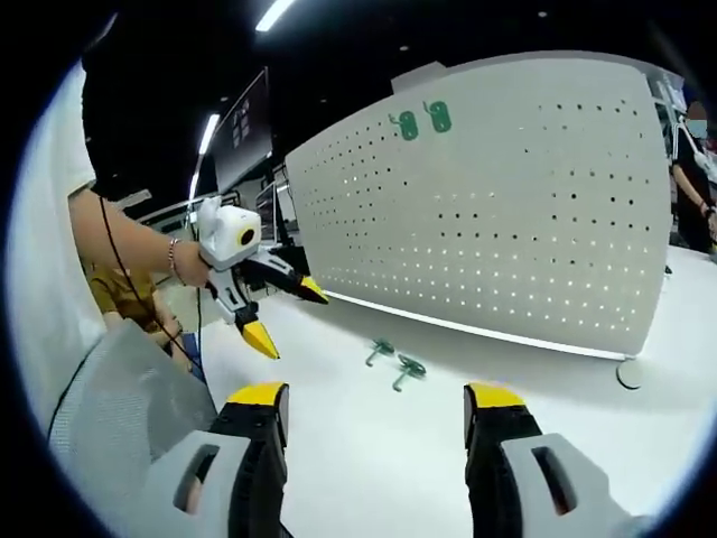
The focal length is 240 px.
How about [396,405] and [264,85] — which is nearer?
[396,405]

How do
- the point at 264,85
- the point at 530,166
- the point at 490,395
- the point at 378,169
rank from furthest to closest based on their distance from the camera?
the point at 264,85 > the point at 378,169 > the point at 530,166 > the point at 490,395

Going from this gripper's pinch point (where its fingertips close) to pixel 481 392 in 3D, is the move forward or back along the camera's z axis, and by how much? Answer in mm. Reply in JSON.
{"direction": "back", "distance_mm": 39}

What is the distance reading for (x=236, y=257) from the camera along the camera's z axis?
26.1cm

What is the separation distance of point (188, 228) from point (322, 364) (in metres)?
5.899

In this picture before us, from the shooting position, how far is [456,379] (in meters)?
0.260

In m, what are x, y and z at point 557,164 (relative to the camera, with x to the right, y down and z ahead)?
(0.202, -0.122, 0.178)

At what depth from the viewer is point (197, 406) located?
9.86 inches

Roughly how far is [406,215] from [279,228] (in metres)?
0.707

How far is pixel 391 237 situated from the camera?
15.23 inches

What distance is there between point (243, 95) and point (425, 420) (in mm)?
1085

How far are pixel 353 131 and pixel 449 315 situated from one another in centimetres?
34.7

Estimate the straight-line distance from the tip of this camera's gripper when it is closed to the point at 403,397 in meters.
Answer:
0.154

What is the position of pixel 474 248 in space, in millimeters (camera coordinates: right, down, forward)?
(136, -37, 294)

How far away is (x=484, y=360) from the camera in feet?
0.910

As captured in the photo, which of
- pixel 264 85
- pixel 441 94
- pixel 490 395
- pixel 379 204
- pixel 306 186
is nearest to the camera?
pixel 490 395

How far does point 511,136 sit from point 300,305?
1.799ft

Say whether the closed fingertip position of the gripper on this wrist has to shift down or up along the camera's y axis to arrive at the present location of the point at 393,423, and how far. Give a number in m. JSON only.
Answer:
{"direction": "down", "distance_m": 0.102}

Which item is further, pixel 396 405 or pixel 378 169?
pixel 378 169

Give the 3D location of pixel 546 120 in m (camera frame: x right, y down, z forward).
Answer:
(0.191, -0.171, 0.164)

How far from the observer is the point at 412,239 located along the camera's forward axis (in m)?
0.360

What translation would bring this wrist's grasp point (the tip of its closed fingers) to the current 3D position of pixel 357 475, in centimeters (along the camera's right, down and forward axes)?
(-2.5, 12.9, 3.3)

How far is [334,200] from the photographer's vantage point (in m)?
0.451

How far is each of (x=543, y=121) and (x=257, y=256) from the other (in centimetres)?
40.1

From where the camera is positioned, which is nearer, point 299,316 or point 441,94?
point 441,94

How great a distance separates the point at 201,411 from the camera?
245 mm

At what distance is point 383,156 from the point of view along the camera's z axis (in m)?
0.334
